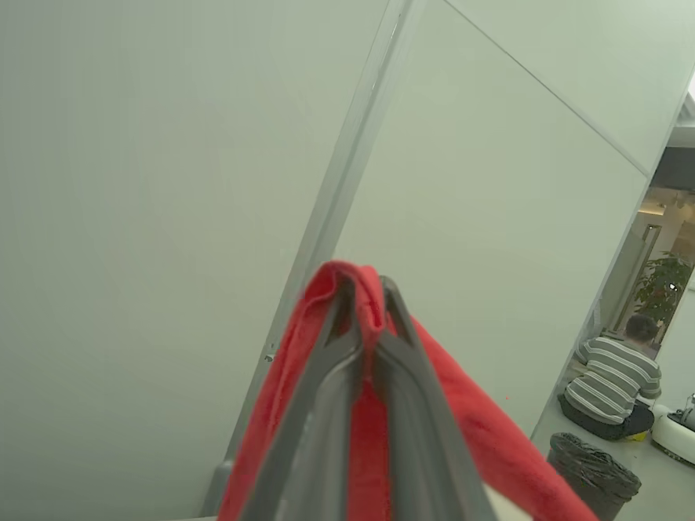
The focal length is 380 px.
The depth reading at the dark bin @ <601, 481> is 4.1 ft.
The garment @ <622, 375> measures 2.1 ft across.
